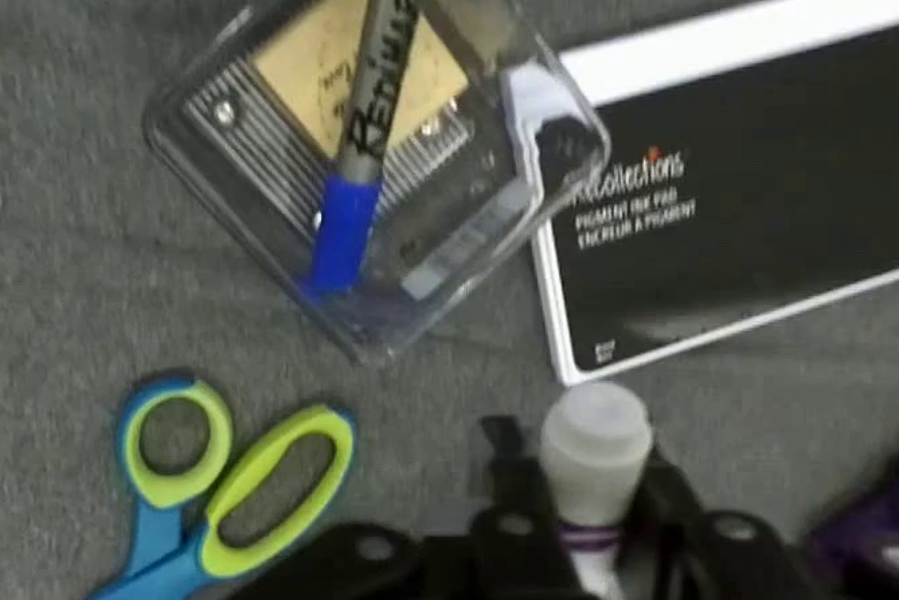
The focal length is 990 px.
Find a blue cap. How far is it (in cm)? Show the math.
Pixel: (352, 198)
Opposite edges: (334, 291), (353, 184)
Size in the image = sqrt((353 - 334)^2 + (291 - 184)^2) = 109 px
True size: about 3.6 cm
Depth = focal length * true size / size in the image = 990 * 3.6 / 109 = 32.7 cm
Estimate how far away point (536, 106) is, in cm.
34.0
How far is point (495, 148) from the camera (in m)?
0.337
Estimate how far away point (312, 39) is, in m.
0.294
